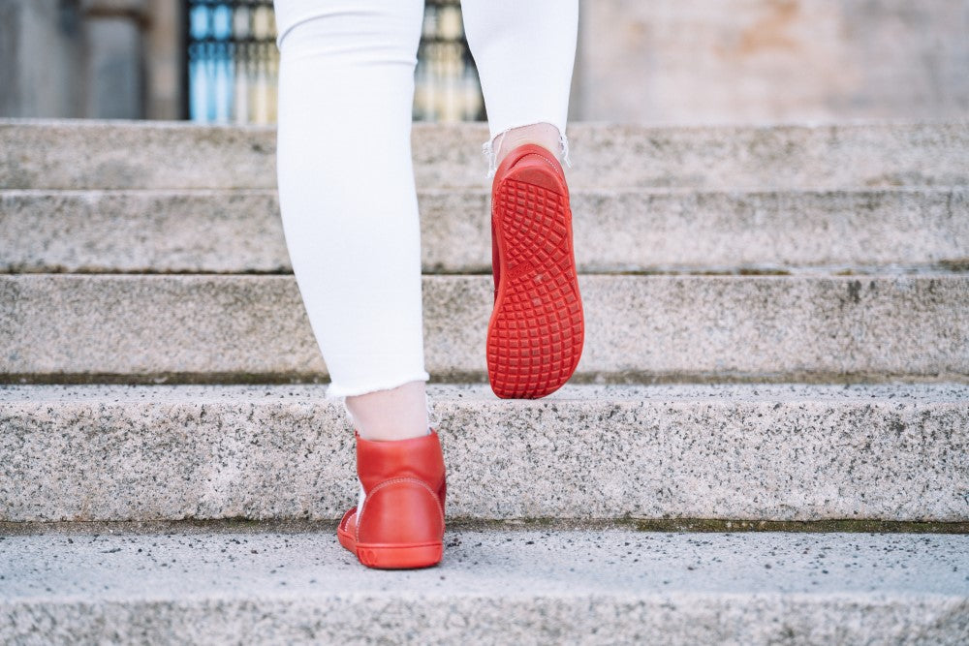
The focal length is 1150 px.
Question: The shoe heel at 399,556, the red sneaker at 533,279: bigger?
Answer: the red sneaker

Question: Could you estimate how far the red sneaker at 533,279 is from the camera, in cm?
Answer: 111.1 centimetres

Question: How wide do my fingers need to spread to hold the red shoe upper at 401,491, in cm?
Answer: 9.4 centimetres

Question: For this image, determine the depth of the red shoe upper at 401,491. Answer in cm.
Answer: 103.8 centimetres

Question: Judging by the image, how wide do you think the red sneaker at 533,279 is, in cm?
Answer: 7.9 centimetres

Question: Would a 19 centimetres slot accommodate the heel counter at 401,514 widthwise?
Answer: yes

